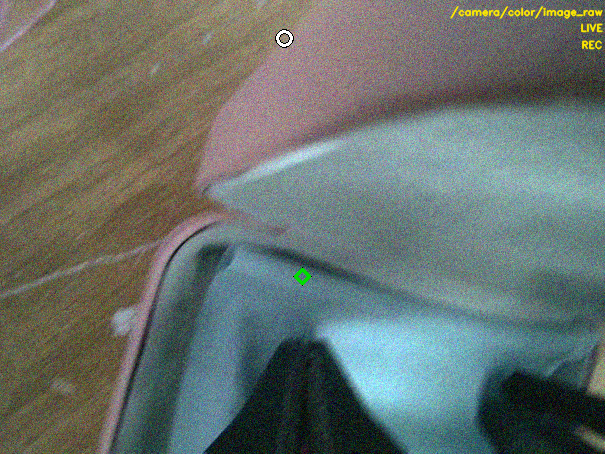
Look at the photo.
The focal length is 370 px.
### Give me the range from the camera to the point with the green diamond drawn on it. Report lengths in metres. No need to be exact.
0.08 meters

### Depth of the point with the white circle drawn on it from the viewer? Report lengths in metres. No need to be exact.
0.09 meters

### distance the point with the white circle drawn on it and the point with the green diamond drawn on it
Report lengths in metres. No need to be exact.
0.06 meters

